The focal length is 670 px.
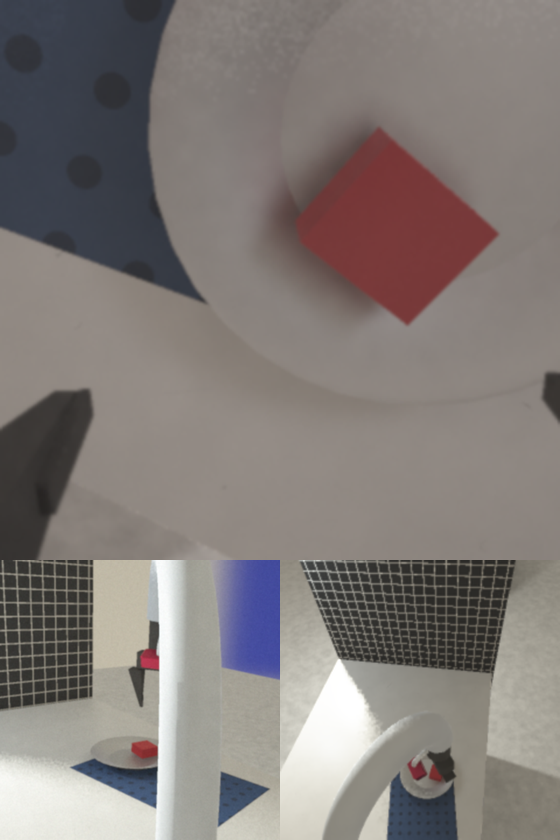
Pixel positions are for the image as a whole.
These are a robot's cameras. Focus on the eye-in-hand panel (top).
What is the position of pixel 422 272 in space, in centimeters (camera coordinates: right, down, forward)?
(4.4, -0.3, 20.7)

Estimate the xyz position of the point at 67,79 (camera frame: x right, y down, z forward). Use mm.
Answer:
(-66, -62, 204)

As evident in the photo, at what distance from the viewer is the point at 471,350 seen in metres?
0.23

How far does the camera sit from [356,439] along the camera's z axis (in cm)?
26.5

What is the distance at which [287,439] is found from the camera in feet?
0.86

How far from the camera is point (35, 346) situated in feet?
0.79

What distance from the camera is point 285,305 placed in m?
0.22

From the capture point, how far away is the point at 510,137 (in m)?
0.21

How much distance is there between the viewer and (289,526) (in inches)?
11.05

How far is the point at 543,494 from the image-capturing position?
281 millimetres

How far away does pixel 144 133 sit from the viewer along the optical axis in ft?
0.69

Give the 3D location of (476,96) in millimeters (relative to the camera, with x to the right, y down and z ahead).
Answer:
(62, -58, 209)
